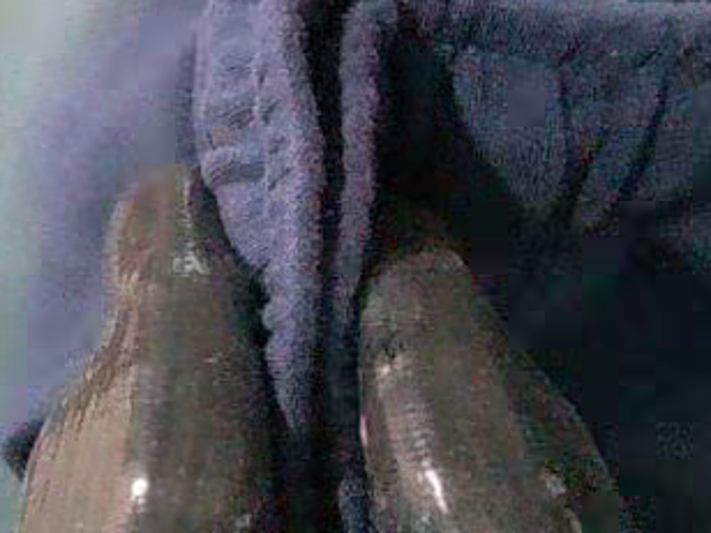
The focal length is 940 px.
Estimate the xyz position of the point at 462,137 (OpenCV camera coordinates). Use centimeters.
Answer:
(1.0, -1.2, 8.6)

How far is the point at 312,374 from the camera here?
65 mm

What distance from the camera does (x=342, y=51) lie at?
0.08 meters

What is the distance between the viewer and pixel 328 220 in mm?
69

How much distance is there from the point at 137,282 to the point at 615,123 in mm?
46

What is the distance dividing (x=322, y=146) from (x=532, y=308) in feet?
0.11

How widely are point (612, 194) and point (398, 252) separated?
29 mm

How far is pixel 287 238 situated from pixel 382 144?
16mm

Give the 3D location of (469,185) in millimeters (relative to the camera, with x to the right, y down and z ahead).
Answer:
(10, -8, 88)

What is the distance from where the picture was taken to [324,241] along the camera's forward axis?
6.8cm

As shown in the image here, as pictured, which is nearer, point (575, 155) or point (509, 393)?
point (509, 393)

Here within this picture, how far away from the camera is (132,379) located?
0.06m

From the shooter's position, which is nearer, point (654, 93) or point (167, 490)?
point (167, 490)

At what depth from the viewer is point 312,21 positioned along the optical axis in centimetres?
7.6

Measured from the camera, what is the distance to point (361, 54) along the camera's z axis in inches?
3.00

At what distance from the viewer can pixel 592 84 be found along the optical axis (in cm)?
8.4

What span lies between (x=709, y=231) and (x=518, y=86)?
0.03m

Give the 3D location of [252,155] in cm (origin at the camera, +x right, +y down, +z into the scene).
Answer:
(-0.8, -0.9, 7.2)

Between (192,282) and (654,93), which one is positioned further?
(654,93)

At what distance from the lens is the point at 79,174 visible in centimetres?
10.8

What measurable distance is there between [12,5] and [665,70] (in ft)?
0.88
